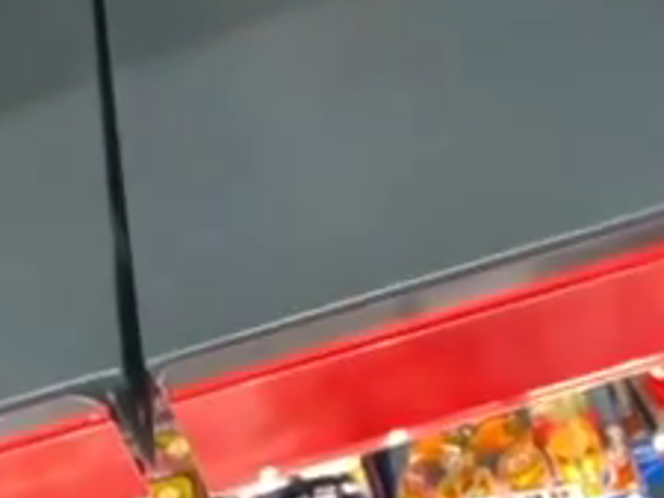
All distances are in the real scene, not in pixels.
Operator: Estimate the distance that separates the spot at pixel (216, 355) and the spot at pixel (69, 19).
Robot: 18.7 centimeters
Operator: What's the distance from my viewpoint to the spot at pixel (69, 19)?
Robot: The camera is 39.9 centimeters from the spot at pixel (69, 19).
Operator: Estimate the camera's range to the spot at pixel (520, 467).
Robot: Its depth is about 62.4 centimeters.
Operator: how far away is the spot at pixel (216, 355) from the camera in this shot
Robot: 28.1 centimeters or so.
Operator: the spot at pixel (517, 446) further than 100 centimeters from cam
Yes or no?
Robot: no
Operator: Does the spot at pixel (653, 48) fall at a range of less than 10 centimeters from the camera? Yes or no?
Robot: no
